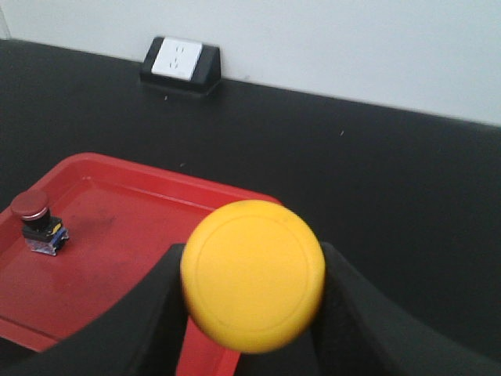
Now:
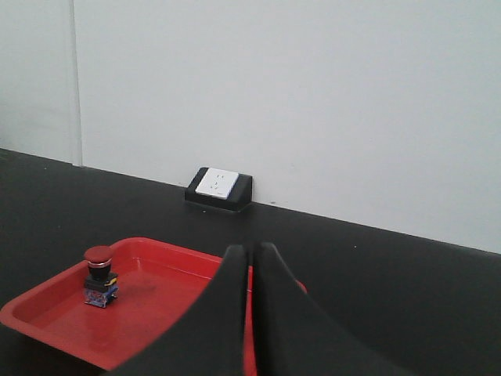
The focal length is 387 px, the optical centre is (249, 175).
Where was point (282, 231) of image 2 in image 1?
[258, 119]
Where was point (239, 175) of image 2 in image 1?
[203, 46]
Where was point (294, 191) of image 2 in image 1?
[271, 63]
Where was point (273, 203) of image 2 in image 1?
[247, 78]
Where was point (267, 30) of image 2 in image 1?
out of view
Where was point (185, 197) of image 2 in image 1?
[141, 78]
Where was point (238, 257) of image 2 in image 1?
on the gripper
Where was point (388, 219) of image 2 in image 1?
[381, 93]
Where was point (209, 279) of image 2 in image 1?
[176, 201]
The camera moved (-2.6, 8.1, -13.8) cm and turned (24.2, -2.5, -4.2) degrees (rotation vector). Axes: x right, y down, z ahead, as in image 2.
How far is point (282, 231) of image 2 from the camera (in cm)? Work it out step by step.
Same point in image 1: (258, 119)
Lens distortion: small
Without the rotation = (258, 119) rotated by (-24.2, 2.5, 4.2) degrees = (274, 287)
Parallax in y = 287 - 231 = 56 px
Pixels from centre = 287 - 175 = 112 px
Depth = (focal length * move down - pixels from centre * move ahead) / parallax = (387 * 8.1 - 112 * (-13.8)) / 56 = (3134.7 - (-1545.6)) / 56 = 4680.3 / 56 = 83.6 cm
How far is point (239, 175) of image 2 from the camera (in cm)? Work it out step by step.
Same point in image 1: (203, 46)
Lens distortion: small
Without the rotation = (203, 46) rotated by (-24.2, 2.5, 4.2) degrees = (225, 212)
Parallax in y = 212 - 175 = 37 px
Pixels from centre = 212 - 175 = 37 px
Depth = (focal length * move down - pixels from centre * move ahead) / parallax = (387 * 8.1 - 37 * (-13.8)) / 37 = (3134.7 - (-510.6)) / 37 = 3645.3 / 37 = 98.5 cm
